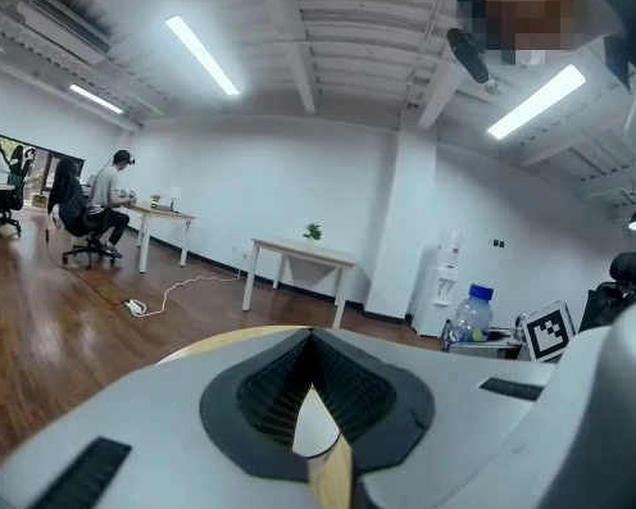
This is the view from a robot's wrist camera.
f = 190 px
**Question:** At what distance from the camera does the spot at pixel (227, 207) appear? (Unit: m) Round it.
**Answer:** Looks like 2.8 m.

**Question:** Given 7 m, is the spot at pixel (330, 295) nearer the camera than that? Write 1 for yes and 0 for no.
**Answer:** 1

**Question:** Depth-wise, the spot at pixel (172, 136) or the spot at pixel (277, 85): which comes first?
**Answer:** The spot at pixel (277, 85) is closer.

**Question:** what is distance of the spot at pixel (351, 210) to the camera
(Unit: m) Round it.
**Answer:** Roughly 2.6 m.

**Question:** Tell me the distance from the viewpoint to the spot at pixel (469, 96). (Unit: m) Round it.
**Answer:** 1.5 m or so.

